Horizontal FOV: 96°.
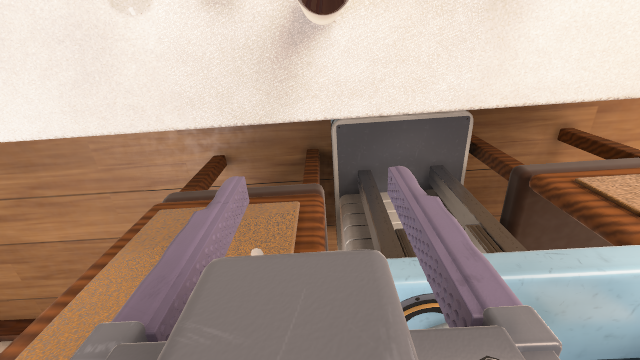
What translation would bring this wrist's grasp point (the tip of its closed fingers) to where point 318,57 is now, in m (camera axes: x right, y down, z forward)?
(-0.001, -0.235, 0.384)

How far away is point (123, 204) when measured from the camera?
5.084 feet

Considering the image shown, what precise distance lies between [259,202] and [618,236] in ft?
2.878

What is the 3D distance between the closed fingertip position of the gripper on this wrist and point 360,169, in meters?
1.065

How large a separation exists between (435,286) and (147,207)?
1750mm

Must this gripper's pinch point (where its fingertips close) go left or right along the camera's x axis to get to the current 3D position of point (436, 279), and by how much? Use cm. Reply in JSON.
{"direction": "right", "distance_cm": 4.1}

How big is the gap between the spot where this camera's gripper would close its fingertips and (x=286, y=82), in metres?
0.451

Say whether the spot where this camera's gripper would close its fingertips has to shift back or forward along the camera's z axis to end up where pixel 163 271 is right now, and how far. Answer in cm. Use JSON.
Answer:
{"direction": "back", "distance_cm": 7.3}

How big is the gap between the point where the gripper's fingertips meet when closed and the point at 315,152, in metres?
1.200

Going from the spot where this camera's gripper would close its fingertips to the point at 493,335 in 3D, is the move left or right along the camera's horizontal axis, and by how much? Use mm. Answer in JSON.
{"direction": "right", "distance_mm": 36}

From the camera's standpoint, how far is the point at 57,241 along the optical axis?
1651 millimetres

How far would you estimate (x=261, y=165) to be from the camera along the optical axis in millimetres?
1455

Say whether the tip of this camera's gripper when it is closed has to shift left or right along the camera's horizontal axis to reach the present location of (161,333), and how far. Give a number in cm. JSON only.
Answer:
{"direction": "left", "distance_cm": 4.1}

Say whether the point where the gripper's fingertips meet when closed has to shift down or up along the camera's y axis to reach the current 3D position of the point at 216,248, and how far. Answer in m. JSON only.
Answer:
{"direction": "down", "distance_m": 0.025}

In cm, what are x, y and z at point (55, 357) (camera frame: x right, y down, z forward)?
(-40.9, 27.4, 45.0)

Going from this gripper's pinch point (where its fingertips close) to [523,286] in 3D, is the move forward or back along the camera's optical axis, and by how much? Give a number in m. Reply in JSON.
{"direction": "forward", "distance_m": 0.180}

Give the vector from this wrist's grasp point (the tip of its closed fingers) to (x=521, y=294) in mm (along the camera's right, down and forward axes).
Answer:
(246, 136, 185)

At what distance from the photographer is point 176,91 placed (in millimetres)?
578

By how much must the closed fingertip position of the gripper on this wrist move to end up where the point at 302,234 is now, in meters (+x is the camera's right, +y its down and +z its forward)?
(-0.042, 0.133, 0.556)

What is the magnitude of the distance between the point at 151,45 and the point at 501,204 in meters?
1.671
